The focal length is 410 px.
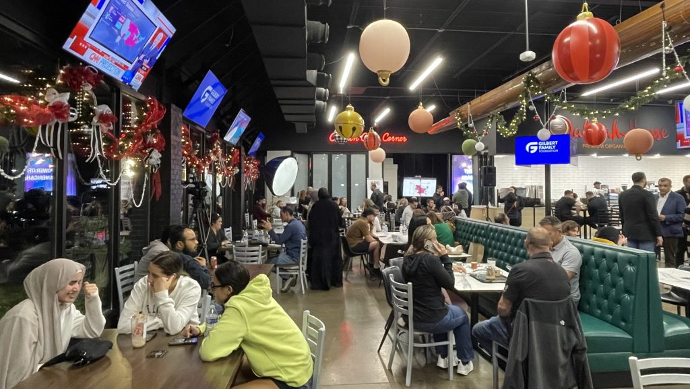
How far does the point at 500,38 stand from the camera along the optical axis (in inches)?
312

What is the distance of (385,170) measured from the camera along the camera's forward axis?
16922 millimetres

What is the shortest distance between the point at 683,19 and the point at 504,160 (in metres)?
10.6

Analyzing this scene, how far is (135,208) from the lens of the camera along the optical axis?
514 centimetres

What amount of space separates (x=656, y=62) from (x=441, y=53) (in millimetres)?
4777

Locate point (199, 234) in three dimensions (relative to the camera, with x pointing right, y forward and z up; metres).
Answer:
(-2.19, 6.21, -0.60)

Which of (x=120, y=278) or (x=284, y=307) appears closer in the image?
(x=120, y=278)

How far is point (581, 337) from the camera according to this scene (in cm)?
261

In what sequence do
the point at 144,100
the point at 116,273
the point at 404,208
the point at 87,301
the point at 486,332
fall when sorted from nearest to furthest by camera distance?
the point at 87,301, the point at 486,332, the point at 116,273, the point at 144,100, the point at 404,208

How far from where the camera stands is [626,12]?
6746mm

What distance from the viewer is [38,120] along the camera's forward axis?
108 inches

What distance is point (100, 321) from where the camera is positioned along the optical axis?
7.93ft

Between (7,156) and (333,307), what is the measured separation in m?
3.95

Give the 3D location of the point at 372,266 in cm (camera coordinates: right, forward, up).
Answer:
(51, 754, -131)

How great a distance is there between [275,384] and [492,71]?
10091 millimetres

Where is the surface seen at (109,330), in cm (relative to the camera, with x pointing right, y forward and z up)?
(-143, 251, -82)

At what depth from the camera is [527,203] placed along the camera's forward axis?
37.7 ft

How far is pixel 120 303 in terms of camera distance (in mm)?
4020

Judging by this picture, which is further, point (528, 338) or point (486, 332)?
point (486, 332)

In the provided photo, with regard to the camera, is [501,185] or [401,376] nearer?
[401,376]

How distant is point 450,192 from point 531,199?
4.08m

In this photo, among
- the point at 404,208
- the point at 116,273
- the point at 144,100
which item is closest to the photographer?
the point at 116,273

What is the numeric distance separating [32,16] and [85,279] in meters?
2.42
